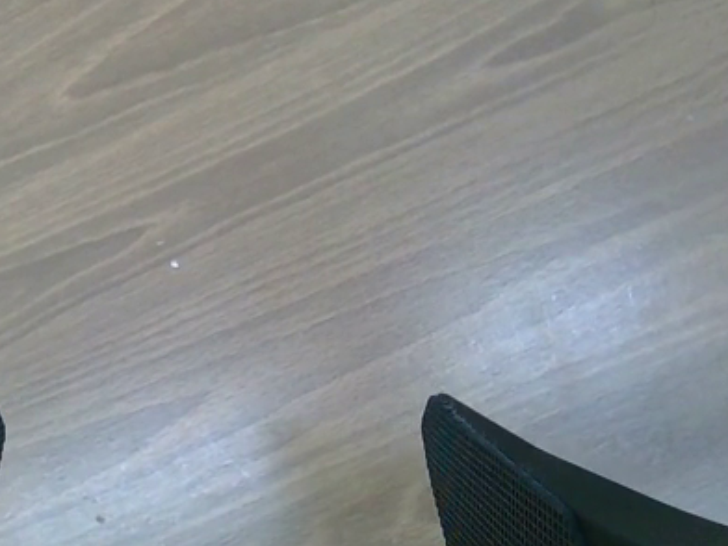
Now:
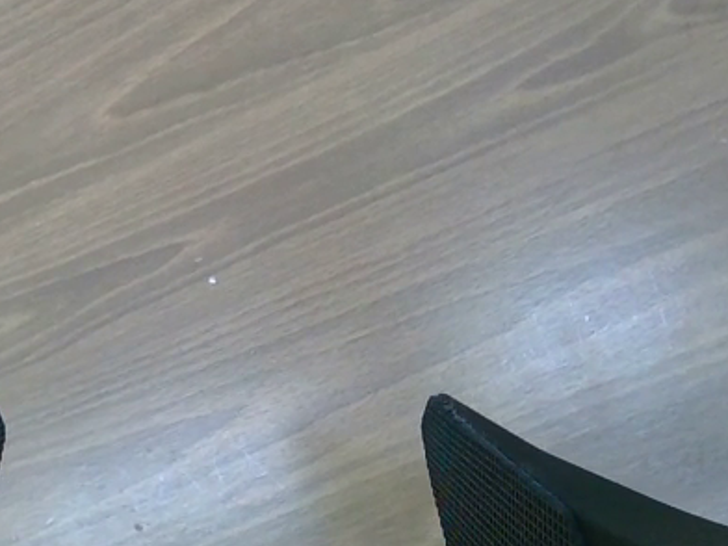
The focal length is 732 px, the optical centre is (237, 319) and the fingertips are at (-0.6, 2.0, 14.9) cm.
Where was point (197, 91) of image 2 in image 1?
[158, 71]
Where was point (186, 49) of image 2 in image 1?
[147, 27]
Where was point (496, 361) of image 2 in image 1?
[464, 342]
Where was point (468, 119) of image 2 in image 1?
[435, 97]
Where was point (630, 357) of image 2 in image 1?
[599, 337]
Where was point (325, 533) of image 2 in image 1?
[293, 521]
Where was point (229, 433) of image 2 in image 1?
[193, 421]
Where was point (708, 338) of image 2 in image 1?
[676, 317]
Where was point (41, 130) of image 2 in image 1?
out of view
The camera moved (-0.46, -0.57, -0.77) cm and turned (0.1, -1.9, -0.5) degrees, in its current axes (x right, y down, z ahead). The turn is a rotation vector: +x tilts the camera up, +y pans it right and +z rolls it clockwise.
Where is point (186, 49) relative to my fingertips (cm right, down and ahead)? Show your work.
In image 1: (147, 27)
Lens distortion: small
With the camera's turn undone = (147, 27) rotated by (-0.1, 1.9, 0.5) degrees = (174, 29)
Parallax in y = 29 - 49 = -20 px
Pixels from centre = 29 - 319 = -290 px
Depth = (focal length × move down - pixels from centre × move ahead) / parallax = (732 × (-0.57) - (-290) × (-0.77)) / (-20) = (-417.24 - 223.3) / (-20) = -640.54 / (-20) = 32.0 cm
Right of the camera = (x - centre x) × depth / focal length = (186 - 237) × 32.0 / 732 = -2.2 cm
Down from the camera = (y - centre y) × depth / focal length = (49 - 319) × 32.0 / 732 = -11.8 cm
Offset = (right, down, depth) - fingertips = (-2.2, -11.8, 32.0) - (-0.6, 2.0, 14.9) = (-1.6, -13.8, 17.1) cm
Is that point where the fingertips would close? no
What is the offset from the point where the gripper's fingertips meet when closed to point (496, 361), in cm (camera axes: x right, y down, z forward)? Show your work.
In image 1: (464, 342)
Lens distortion: small
With the camera's turn undone = (464, 342) rotated by (-0.1, 1.9, 0.5) degrees = (491, 346)
Parallax in y = 346 - 361 = -15 px
Pixels from centre = 346 - 319 = 27 px
Depth = (focal length × move down - pixels from centre × move ahead) / parallax = (732 × (-0.57) - 27 × (-0.77)) / (-15) = (-417.24 - (-20.79)) / (-15) = -396.45 / (-15) = 26.4 cm
Right of the camera = (x - centre x) × depth / focal length = (496 - 237) × 26.4 / 732 = 9.3 cm
Down from the camera = (y - centre y) × depth / focal length = (361 - 319) × 26.4 / 732 = 1.5 cm
Offset = (right, down, depth) - fingertips = (9.3, 1.5, 26.4) - (-0.6, 2.0, 14.9) = (9.9, -0.5, 11.5) cm
Is that point where the fingertips would close? no
